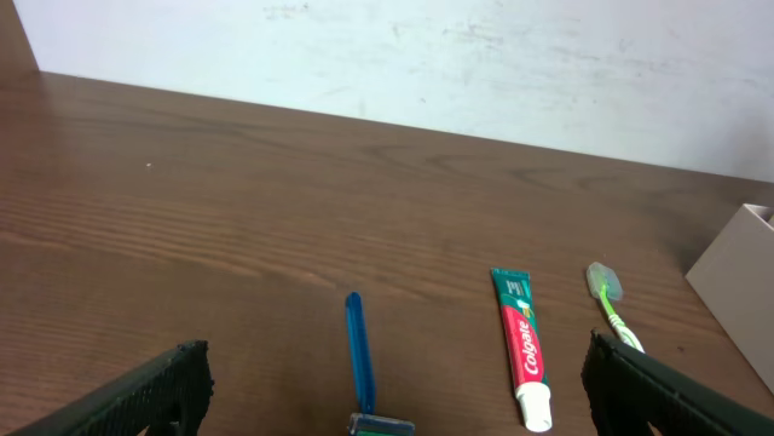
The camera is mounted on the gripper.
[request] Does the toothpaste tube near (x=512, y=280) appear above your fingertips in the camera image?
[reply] Yes.
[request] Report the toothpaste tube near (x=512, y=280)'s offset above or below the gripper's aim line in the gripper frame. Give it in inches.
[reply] The gripper should go 4.9 inches down.
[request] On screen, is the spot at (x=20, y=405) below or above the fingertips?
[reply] In the 2D image, the spot at (x=20, y=405) is below the fingertips.
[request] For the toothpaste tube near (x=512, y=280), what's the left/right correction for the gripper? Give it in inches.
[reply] 4.2 inches to the right, more or less.
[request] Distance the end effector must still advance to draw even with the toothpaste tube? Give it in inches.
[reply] Something like 8.3 inches.
